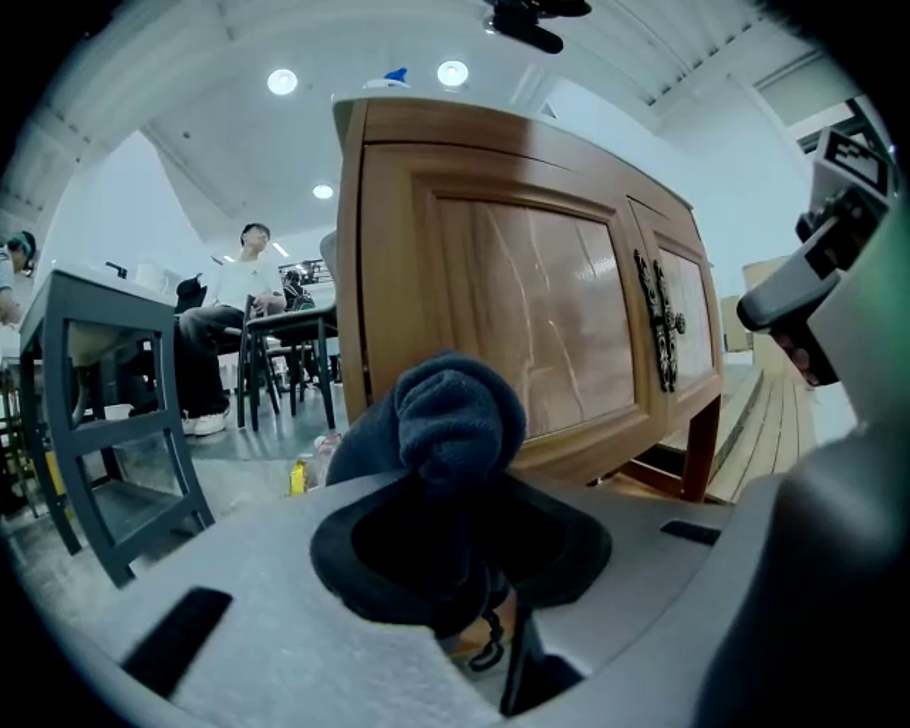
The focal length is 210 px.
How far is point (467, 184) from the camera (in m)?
0.133
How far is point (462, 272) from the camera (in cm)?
13.5
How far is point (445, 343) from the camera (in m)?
0.129
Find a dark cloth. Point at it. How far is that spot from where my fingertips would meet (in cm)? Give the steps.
Where the fingertips would meet: pixel (470, 459), depth ~ 11.0 cm
Dark cloth: pixel (450, 423), depth ~ 7.5 cm
Ahead = object depth - fingertip depth = 7.5 - 11.0 = -3.5 cm
Right of the fingertips ~ -1.0 cm
Down from the fingertips ~ -3.1 cm
Distance = sqrt(ahead**2 + right**2 + down**2) = sqrt((-3.5)**2 + (-1.0)**2 + (-3.1)**2) = 4.8 cm
